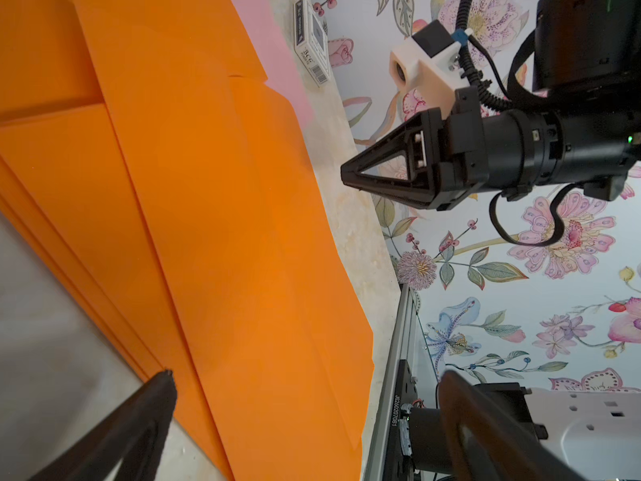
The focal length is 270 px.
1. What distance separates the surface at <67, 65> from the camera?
10.3 cm.
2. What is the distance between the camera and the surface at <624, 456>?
25.0 cm.
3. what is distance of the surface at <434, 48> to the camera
22.4 cm.
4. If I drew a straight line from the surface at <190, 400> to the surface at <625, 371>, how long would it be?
78.6 cm.
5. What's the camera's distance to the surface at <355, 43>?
51.2 cm.
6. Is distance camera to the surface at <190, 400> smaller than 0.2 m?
Yes.
